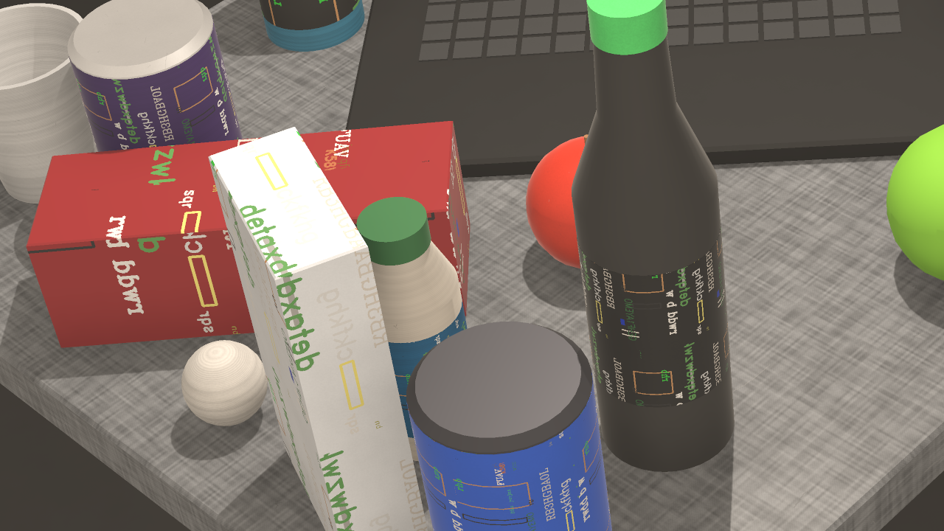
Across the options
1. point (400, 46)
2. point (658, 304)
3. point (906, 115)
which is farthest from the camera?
point (400, 46)

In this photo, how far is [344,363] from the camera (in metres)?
0.844

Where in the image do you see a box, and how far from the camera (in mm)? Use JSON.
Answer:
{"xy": [319, 335], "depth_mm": 830}

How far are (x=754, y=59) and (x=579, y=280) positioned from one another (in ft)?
0.603

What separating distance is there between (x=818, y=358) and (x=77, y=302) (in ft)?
1.168

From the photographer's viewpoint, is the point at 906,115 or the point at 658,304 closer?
the point at 658,304

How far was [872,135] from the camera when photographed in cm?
108.3

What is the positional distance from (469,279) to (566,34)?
0.195m

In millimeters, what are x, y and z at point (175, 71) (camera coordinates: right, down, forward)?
(-146, -95, 1047)

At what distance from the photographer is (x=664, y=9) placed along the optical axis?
2.668 feet

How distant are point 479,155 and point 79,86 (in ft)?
0.681

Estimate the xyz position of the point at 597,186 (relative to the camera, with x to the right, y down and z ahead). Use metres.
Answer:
(0.050, -0.032, 0.854)

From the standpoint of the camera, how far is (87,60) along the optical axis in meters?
1.050

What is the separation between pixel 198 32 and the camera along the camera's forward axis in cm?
105.7

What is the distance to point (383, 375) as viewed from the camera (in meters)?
0.855

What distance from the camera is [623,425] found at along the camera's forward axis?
932mm

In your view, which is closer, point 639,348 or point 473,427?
point 473,427

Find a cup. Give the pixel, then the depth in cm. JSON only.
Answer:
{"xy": [40, 102], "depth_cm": 109.9}

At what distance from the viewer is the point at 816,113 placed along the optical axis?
43.43 inches
